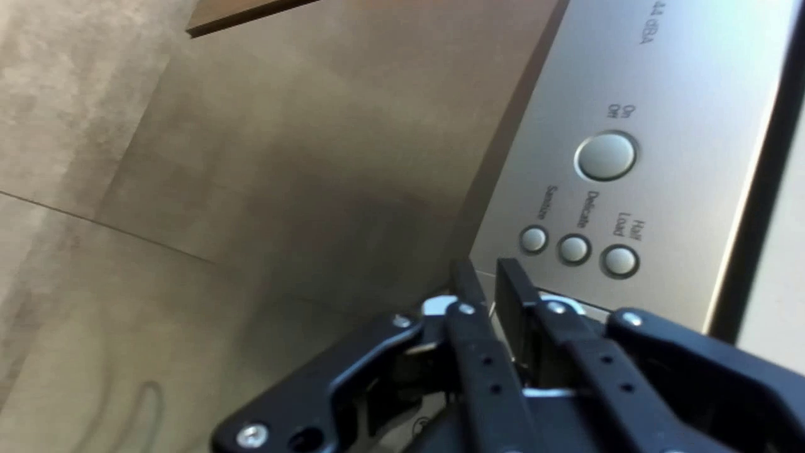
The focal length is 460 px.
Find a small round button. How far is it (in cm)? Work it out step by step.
Position in the image: (605, 156)
Edges: (577, 156), (634, 156)
Size in pixels = 634 - 577 = 57 px
True size: about 2.2 cm
Distance from the camera = focal length * true size / size in pixels = 460 * 2.2 / 57 = 17.8 cm
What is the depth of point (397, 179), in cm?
30.1
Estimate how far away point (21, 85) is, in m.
0.62
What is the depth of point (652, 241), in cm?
16.8
